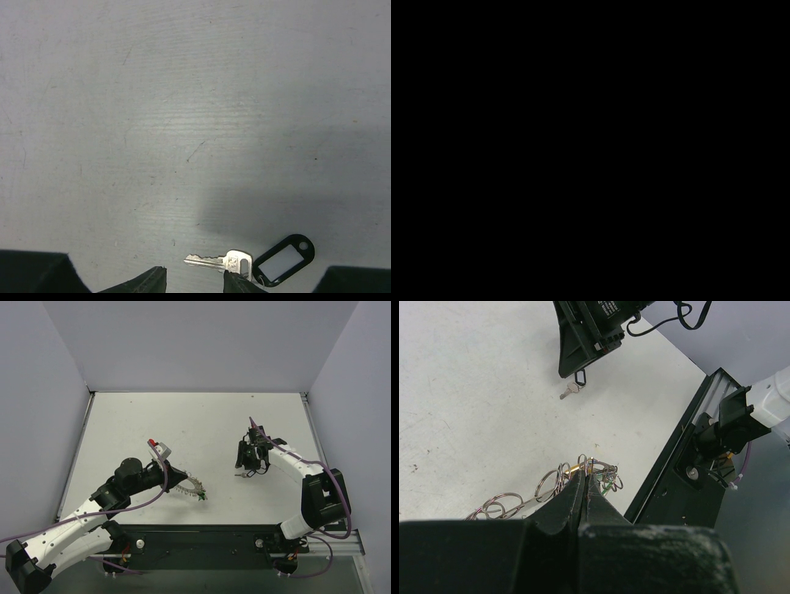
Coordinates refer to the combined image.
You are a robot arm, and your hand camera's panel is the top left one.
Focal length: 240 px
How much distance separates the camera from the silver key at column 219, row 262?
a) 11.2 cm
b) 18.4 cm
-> b
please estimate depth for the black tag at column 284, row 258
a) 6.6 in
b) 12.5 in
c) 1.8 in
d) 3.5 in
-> a
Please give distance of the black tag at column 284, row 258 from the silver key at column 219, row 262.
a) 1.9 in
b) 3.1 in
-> a
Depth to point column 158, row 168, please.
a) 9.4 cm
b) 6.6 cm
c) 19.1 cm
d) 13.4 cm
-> c
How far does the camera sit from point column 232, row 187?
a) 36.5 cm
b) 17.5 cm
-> b
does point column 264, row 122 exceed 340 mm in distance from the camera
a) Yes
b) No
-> b
